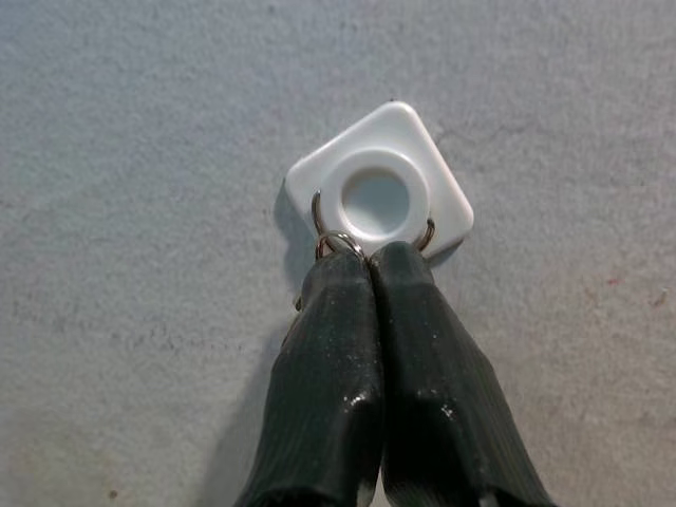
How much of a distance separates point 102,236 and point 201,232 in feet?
0.119

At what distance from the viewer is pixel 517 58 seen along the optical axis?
10.4 cm

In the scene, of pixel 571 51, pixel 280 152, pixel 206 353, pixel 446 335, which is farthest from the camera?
pixel 206 353

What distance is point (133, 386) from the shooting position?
0.495 ft

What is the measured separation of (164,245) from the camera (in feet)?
0.449

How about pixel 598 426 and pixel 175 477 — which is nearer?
pixel 598 426

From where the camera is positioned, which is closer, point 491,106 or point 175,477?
point 491,106

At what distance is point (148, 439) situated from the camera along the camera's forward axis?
0.506 feet

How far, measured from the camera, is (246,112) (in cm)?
12.2

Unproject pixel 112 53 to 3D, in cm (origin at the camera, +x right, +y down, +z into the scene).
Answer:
(-6.7, -5.9, 12.7)

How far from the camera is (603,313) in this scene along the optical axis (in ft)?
0.368

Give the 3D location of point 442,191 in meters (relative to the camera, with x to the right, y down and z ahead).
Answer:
(0.027, -0.015, 0.111)

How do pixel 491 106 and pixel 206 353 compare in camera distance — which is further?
pixel 206 353

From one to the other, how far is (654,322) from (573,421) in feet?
0.115

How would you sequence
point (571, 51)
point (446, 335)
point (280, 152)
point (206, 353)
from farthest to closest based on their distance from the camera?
point (206, 353)
point (280, 152)
point (571, 51)
point (446, 335)

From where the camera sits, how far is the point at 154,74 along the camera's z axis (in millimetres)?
125

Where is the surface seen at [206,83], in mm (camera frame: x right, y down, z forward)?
(-38, -48, 122)

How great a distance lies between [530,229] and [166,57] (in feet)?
0.371

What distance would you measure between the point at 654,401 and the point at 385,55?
11.7 cm

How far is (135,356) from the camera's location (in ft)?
0.487

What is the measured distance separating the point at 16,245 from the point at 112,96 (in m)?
0.066

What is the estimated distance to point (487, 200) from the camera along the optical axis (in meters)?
0.113

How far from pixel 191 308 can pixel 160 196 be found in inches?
1.47
